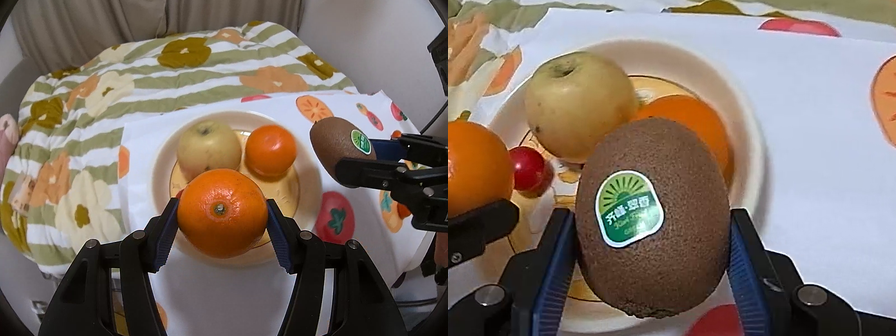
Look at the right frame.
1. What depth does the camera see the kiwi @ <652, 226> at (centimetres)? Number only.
10.1
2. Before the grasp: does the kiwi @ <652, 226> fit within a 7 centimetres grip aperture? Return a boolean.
true
